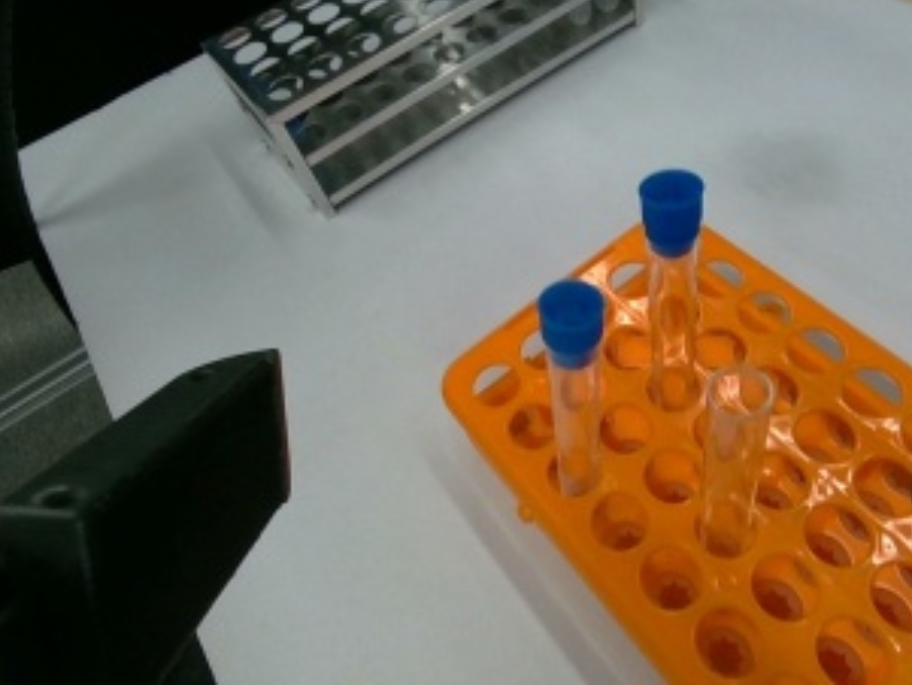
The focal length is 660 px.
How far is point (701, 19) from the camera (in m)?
0.427
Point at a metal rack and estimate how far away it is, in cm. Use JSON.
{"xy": [398, 50], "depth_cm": 34.2}
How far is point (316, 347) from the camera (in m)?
0.328
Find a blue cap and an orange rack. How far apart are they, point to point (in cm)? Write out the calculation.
Blue cap: pixel (674, 186), depth ≈ 16.7 cm
Orange rack: pixel (855, 601), depth ≈ 17.9 cm
Offset in the image plane ≈ 12.3 cm
Depth offset = 17.9 − 16.7 = 1.2 cm
Total distance = √(offset in the image plane² + depth offset²) = √(12.3² + 1.2²) = 12.4 cm
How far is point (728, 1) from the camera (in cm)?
43.4
